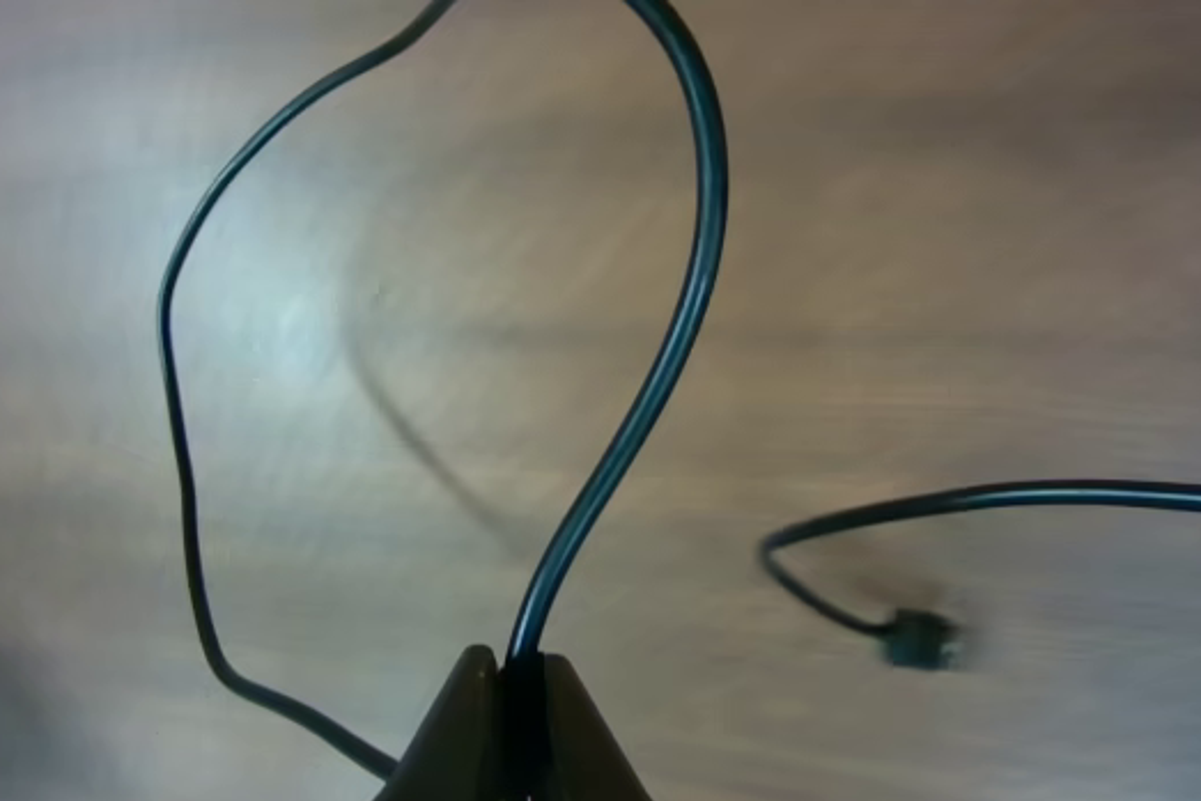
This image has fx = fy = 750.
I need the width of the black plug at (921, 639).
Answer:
20 mm
